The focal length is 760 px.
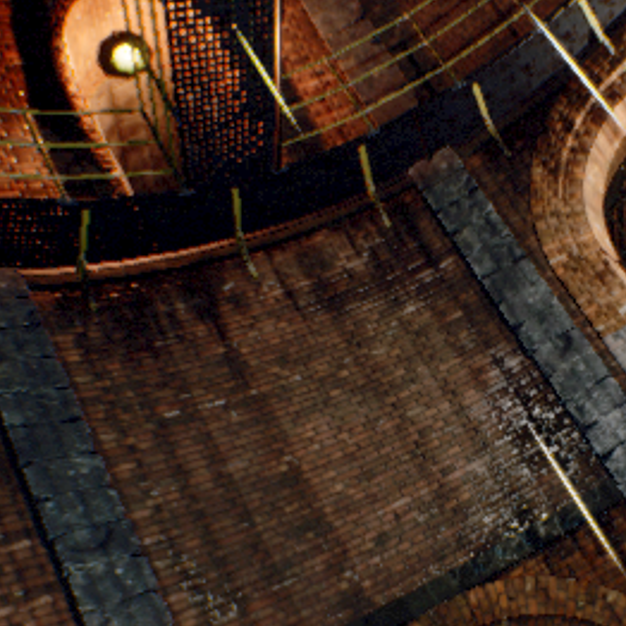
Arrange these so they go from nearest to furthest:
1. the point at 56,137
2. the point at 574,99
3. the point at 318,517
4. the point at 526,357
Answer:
1. the point at 318,517
2. the point at 526,357
3. the point at 574,99
4. the point at 56,137

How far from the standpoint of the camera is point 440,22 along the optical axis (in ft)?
36.5

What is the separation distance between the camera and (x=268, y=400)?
9.04m

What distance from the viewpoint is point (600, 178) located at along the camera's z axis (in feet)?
33.4

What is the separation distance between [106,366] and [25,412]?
3.60ft

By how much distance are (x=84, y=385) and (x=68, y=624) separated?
257cm

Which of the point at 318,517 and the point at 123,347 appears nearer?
the point at 318,517

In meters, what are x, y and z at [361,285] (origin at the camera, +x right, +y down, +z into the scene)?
(0.69, -0.32, 9.95)

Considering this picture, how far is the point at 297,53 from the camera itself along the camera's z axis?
11499mm

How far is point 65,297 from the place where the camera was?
937 centimetres

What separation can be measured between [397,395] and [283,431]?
4.60ft

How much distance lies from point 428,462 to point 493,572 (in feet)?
4.85

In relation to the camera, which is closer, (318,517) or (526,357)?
(318,517)

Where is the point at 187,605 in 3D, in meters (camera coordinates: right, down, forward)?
(-1.13, 2.78, 7.39)

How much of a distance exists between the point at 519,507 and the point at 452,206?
158 inches

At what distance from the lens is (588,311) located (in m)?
8.93

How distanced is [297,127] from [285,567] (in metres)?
6.09

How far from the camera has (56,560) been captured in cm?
724

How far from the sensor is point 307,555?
7953 mm

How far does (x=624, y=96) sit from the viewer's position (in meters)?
9.67

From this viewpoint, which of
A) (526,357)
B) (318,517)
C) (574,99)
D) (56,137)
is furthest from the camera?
(56,137)

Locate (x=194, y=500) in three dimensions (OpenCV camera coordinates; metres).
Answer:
(-1.14, 1.95, 8.12)
